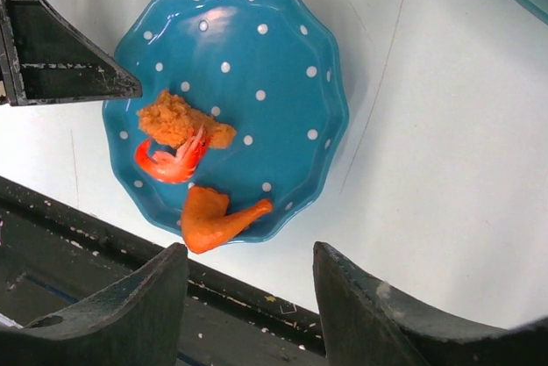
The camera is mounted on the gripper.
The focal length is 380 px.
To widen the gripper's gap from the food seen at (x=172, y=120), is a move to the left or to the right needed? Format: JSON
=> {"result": "right"}
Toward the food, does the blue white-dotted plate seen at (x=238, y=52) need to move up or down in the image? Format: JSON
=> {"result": "down"}
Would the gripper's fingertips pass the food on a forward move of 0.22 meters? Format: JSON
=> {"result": true}
